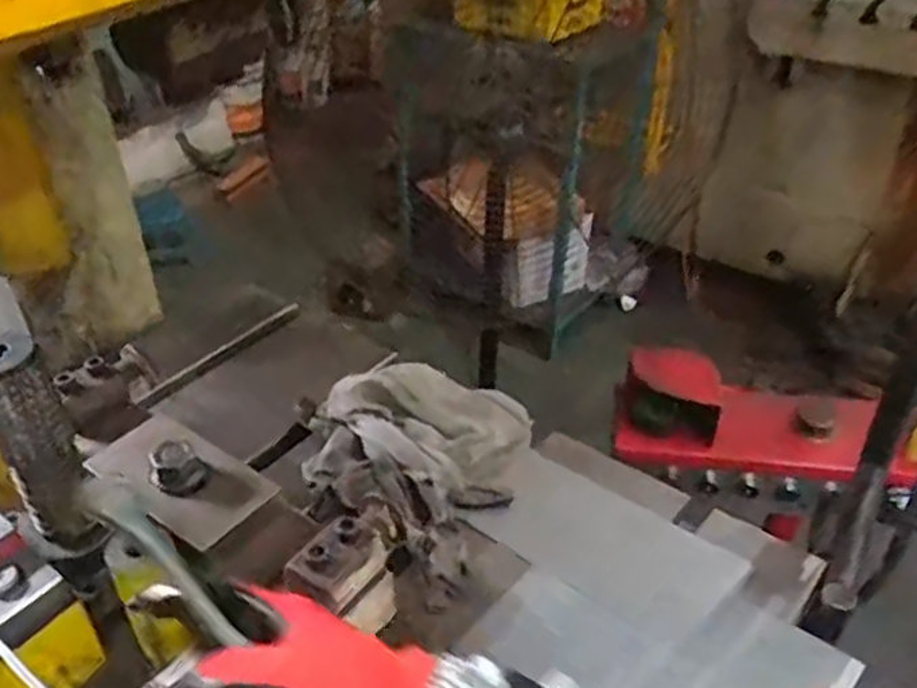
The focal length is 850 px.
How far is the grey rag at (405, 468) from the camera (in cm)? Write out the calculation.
Endpoints: (333, 385), (510, 502)
Real size ≈ 20.9 cm
Apparent size = √((510 - 333)² + (502 - 385)²) = 212 px
Distance from the camera = focal length · real size / apparent size = 850 · 20.9 / 212 = 83.8 cm
